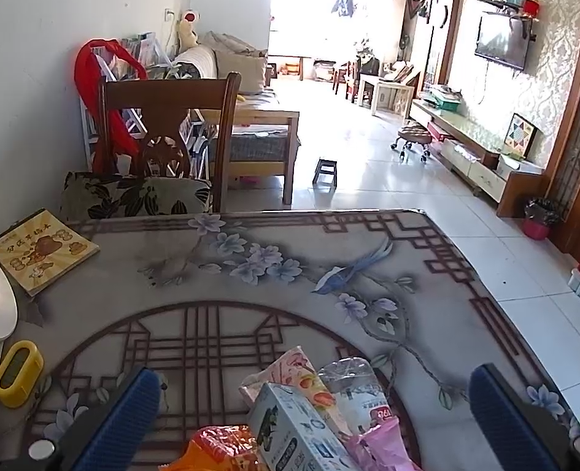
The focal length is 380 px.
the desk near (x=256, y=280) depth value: 21.8 in
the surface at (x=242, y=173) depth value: 89.2 in
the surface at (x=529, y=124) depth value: 98.6 in
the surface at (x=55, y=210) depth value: 34.5 in
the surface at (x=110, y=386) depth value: 14.6 in
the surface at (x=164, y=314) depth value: 18.8 in
